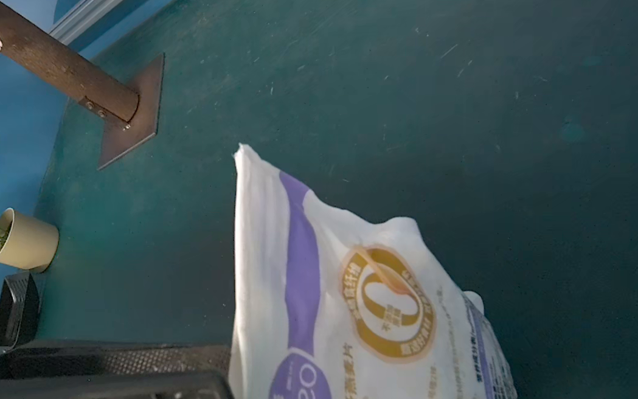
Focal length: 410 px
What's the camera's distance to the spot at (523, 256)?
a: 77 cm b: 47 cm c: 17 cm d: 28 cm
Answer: d: 28 cm
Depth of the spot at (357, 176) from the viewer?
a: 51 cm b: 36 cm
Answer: b: 36 cm
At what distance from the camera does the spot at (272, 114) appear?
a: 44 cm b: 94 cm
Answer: a: 44 cm
